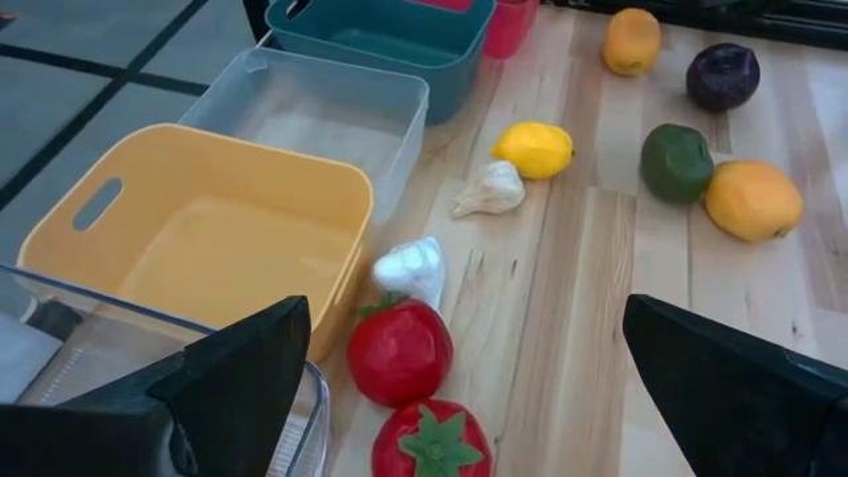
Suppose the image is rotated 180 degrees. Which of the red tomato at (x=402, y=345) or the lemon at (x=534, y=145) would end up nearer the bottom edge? The lemon
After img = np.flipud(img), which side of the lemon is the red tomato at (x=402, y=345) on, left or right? Left
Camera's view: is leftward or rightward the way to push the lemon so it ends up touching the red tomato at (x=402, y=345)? Leftward
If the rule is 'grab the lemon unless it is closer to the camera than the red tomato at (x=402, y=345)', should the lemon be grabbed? Yes
